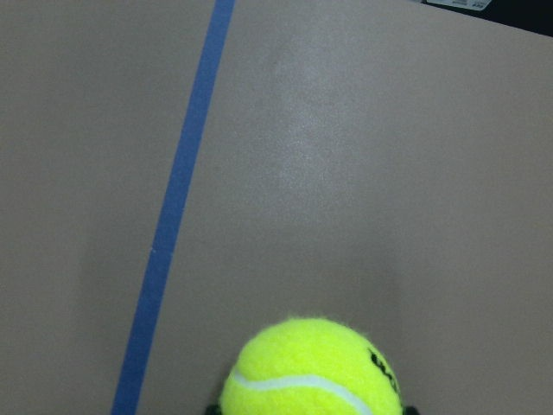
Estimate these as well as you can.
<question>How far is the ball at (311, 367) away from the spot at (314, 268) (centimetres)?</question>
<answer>6.4 cm</answer>
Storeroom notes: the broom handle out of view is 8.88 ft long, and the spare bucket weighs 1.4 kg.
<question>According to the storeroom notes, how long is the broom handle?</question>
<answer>The broom handle is 8.88 ft long.</answer>
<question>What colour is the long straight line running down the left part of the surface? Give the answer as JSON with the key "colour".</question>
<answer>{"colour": "blue"}</answer>
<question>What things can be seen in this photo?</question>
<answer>A tennis ball, a long stripe on a plain surface, and part of a dark object with a pale label are in view.</answer>
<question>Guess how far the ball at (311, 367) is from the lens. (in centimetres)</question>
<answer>13.1 cm</answer>
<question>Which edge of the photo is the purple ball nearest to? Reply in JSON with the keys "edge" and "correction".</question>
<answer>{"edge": "bottom", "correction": "The ball is bright yellow-green, not purple."}</answer>
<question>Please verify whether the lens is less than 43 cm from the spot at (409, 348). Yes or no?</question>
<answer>Yes</answer>
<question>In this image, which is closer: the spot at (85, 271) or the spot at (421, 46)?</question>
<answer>The spot at (85, 271)</answer>
